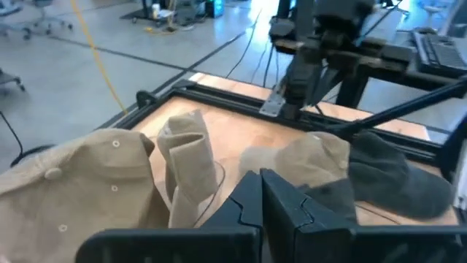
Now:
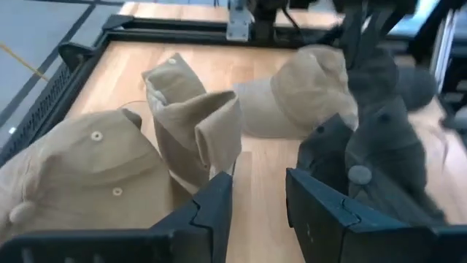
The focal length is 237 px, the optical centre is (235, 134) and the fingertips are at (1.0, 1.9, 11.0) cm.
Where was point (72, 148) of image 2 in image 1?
[98, 145]
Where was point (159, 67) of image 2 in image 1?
[181, 115]
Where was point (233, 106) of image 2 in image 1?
[199, 143]
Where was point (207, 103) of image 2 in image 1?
[185, 138]
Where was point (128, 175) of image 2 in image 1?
[124, 177]
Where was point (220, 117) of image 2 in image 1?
[187, 148]
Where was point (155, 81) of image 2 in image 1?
[173, 123]
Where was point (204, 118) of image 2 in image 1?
[177, 146]
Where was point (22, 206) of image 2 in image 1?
[55, 170]
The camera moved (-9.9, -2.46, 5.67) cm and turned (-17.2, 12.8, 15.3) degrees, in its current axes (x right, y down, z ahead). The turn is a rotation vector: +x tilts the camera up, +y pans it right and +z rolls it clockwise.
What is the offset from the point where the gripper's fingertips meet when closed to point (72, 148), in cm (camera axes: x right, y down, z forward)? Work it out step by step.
Same point in image 1: (98, 145)
Lens distortion: small
With the camera's turn undone = (98, 145) rotated by (17.2, -12.8, -15.3) degrees = (14, 120)
Disparity in x = 14 - 72 = -58 px
Pixels from centre = 14 - 235 = -221 px
Depth = (focal length * move right - pixels from centre * move ahead) / disparity = (237 * (-9.9) - (-221) * 5.67) / (-58) = (-2346.3 - (-1253.07)) / (-58) = -1093.23 / (-58) = 18.8 cm
Right of the camera ~ -13.1 cm
Down from the camera ~ 1.2 cm
From the fingertips = (right, down, depth) - fingertips = (-13.1, 1.2, 18.8) - (1.0, 1.9, 11.0) = (-14.1, -0.7, 7.8) cm
Between the fingers? no
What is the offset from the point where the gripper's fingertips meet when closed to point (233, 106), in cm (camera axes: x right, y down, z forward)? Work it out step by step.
Same point in image 1: (199, 143)
Lens distortion: small
With the camera's turn undone = (199, 143) rotated by (17.2, -12.8, -15.3) degrees = (134, 87)
Disparity in x = 134 - 233 = -99 px
Pixels from centre = 134 - 235 = -101 px
Depth = (focal length * move right - pixels from centre * move ahead) / disparity = (237 * (-9.9) - (-101) * 5.67) / (-99) = (-2346.3 - (-572.67)) / (-99) = -1773.63 / (-99) = 17.9 cm
Right of the camera = (x - centre x) * depth / focal length = (233 - 235) * 17.9 / 237 = -0.2 cm
Down from the camera = (y - centre y) * depth / focal length = (106 - 134) * 17.9 / 237 = -2.1 cm
From the fingertips = (right, down, depth) - fingertips = (-0.2, -2.1, 17.9) - (1.0, 1.9, 11.0) = (-1.2, -4.0, 6.9) cm
Between the fingers? no
